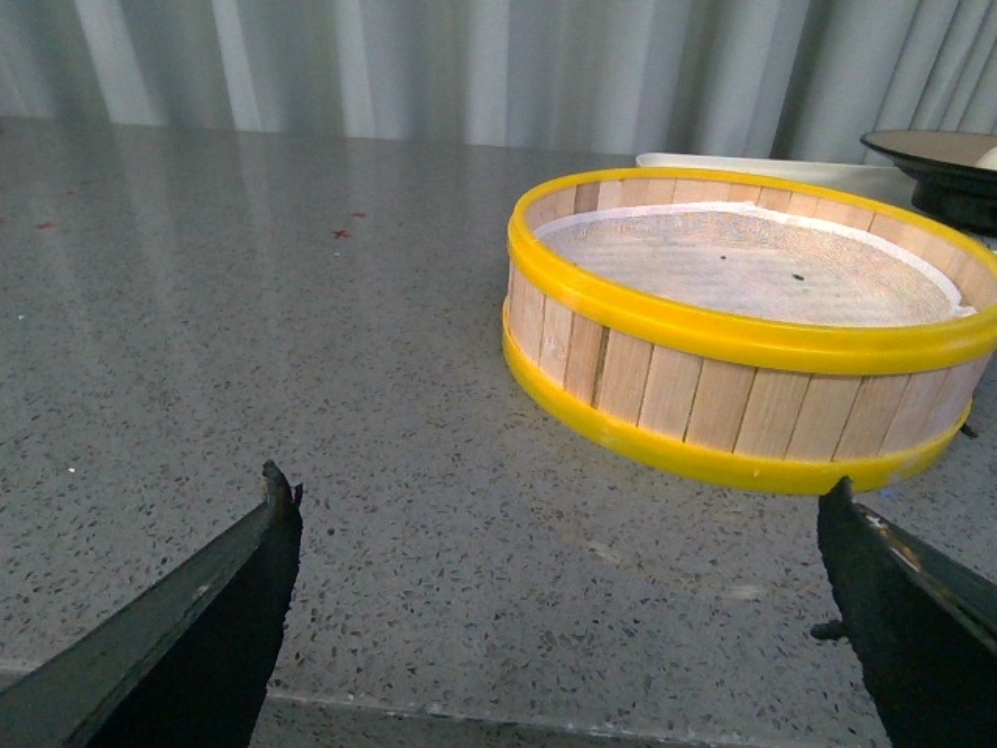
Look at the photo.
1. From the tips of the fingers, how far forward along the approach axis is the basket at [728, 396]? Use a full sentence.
Depth-wise, along the approach, the basket lies in front of the fingers by 0.103 metres.
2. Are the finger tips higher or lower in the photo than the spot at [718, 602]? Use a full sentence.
In the photo, the finger tips appear higher than the spot at [718, 602].
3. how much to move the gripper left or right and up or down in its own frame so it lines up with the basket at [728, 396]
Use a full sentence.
The alignment correction needed for the basket at [728, 396] in the gripper's frame is 0.069 metres right and 0.040 metres down.
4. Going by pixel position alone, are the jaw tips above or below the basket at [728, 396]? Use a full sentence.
The jaw tips appear below the basket at [728, 396] in the photo.
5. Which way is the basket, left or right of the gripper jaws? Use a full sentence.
For alignment with the basket, the direction of travel is right.
